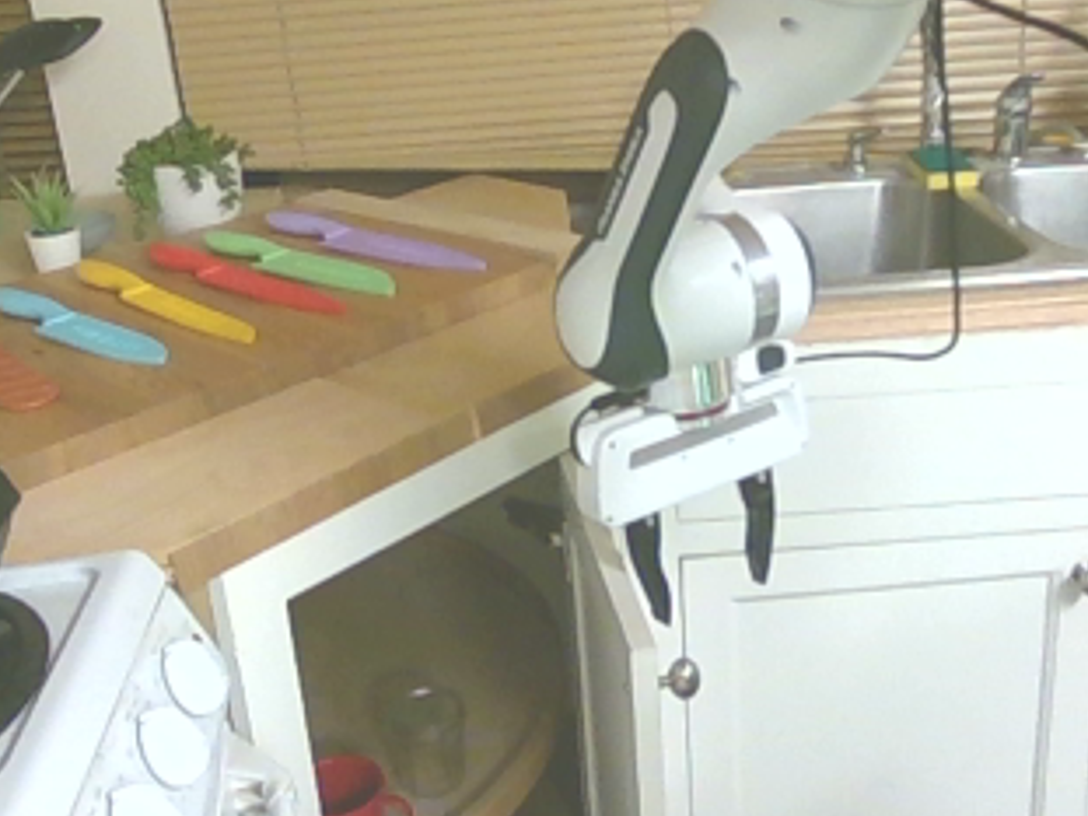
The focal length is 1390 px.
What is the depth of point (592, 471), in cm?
100.8
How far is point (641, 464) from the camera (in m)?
1.02
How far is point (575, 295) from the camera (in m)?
0.89
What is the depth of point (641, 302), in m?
0.86
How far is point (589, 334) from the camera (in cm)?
88.0
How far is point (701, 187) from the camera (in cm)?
80.2
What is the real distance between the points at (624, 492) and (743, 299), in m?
0.20
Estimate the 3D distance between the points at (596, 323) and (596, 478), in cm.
17.2
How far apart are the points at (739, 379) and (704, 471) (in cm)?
7.8
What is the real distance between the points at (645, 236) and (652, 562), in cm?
32.4
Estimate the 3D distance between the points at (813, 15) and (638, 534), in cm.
45.4
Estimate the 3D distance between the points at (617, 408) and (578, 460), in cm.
4.8
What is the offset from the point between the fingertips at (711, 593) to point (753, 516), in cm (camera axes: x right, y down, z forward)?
3.2, -6.2, -0.7
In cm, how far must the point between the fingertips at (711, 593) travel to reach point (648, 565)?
7.3
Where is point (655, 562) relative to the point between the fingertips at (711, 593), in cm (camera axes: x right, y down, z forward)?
-4.8, -3.2, -4.7
